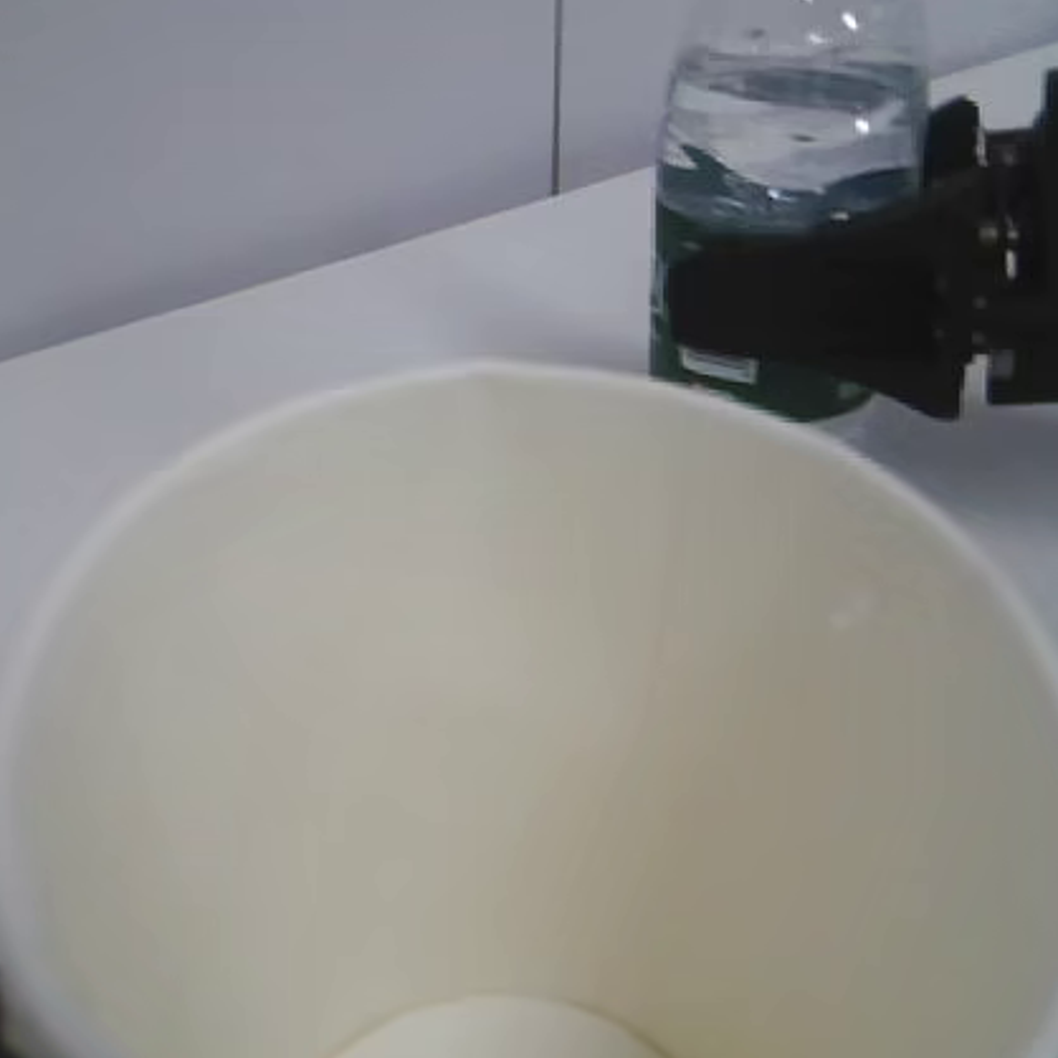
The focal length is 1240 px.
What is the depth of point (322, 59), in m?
0.438
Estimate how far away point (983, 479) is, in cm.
35.4
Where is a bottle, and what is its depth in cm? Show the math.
Pixel: (790, 160)
Opposite edges: (657, 175), (872, 208)
Apparent size = √((872 - 657)² + (208 - 175)²) = 218 px
Real size ≈ 5.4 cm
Distance = focal length · real size / apparent size = 1240 · 5.4 / 218 = 30.7 cm
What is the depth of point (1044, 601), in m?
0.311
